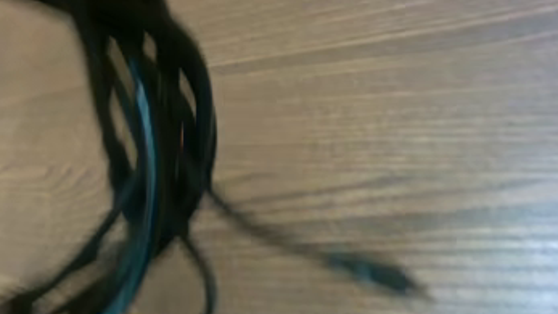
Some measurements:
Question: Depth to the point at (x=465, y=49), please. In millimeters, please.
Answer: I'd estimate 348 millimeters.

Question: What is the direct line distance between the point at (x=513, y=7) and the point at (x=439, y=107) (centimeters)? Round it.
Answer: My estimate is 7 centimeters.

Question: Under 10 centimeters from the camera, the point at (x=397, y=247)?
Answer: no

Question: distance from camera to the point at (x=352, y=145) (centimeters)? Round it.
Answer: Depth: 37 centimeters.

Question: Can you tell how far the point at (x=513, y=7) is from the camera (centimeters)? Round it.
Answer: The depth is 34 centimeters.

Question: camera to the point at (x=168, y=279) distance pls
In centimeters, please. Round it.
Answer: Looks like 41 centimeters.

